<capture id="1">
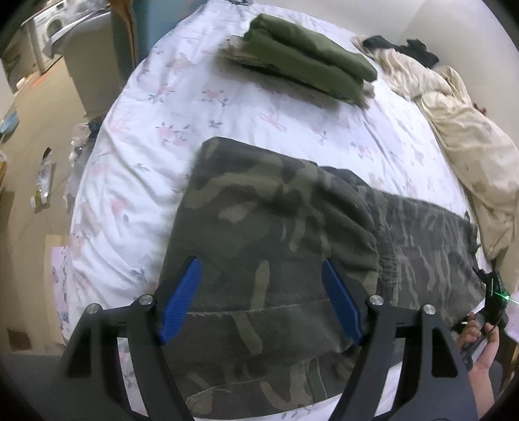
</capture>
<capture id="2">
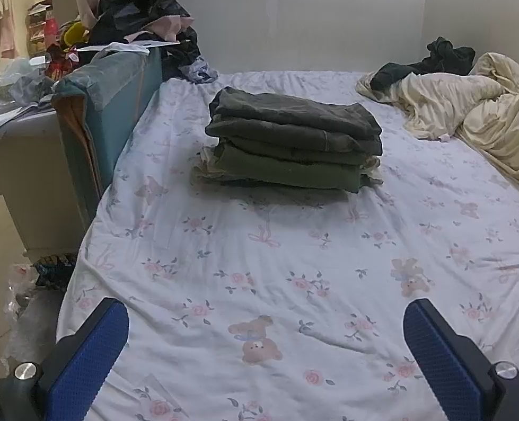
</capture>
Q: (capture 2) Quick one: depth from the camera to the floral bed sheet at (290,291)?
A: Close to 39.7 cm.
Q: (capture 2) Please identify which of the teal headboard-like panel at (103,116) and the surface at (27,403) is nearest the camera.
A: The surface at (27,403) is closest.
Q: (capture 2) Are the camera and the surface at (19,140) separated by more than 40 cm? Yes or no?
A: yes
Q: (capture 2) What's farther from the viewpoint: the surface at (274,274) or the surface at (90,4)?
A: The surface at (90,4), I'd say.
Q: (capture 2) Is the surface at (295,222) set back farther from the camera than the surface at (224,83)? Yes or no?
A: no
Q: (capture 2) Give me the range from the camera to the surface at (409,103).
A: Depth: 110.3 cm.
